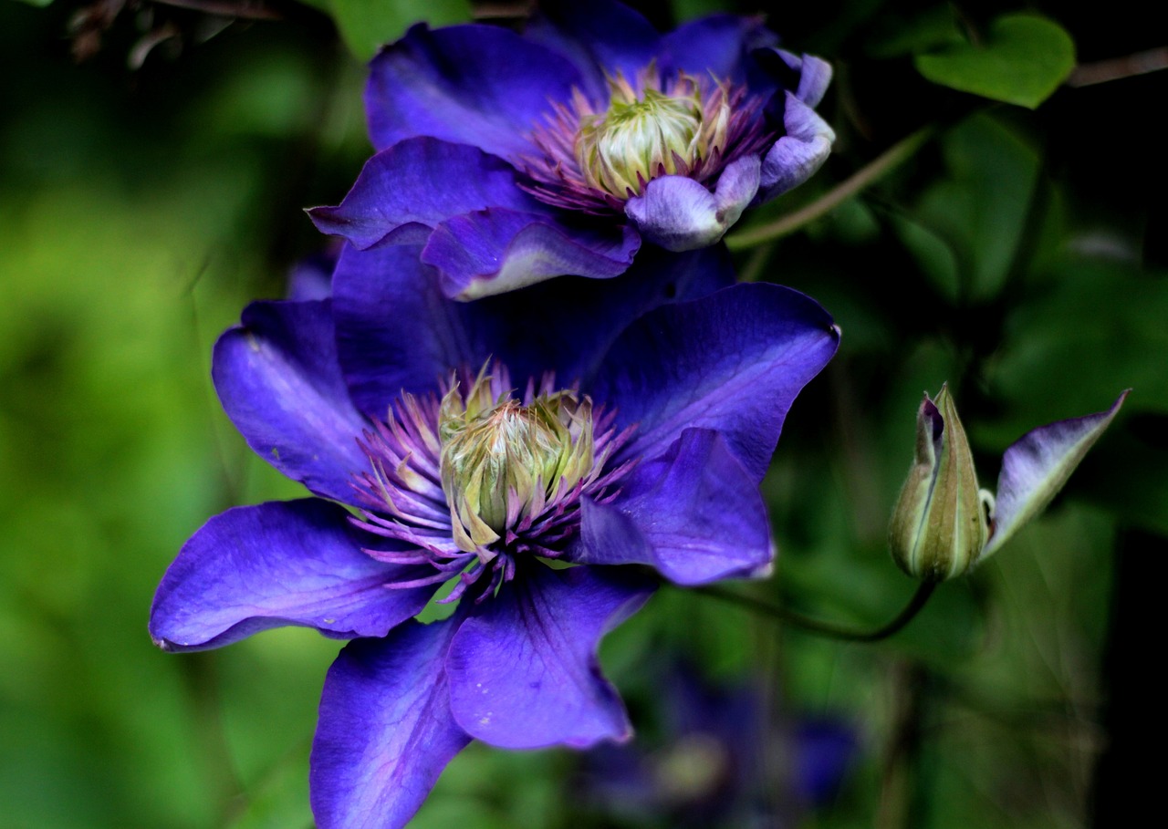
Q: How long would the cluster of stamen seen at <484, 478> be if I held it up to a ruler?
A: Tip to tip, the cluster of stamen seen at <484, 478> measures about 5.6 centimetres.
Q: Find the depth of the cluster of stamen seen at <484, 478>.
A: From the lens, the cluster of stamen seen at <484, 478> is about 31.6 centimetres away.
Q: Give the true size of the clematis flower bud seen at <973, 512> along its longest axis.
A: At full length, the clematis flower bud seen at <973, 512> measures close to 5.0 centimetres.
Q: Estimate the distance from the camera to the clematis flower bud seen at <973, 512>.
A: Looking through the camera, the clematis flower bud seen at <973, 512> is about 29.6 centimetres away.
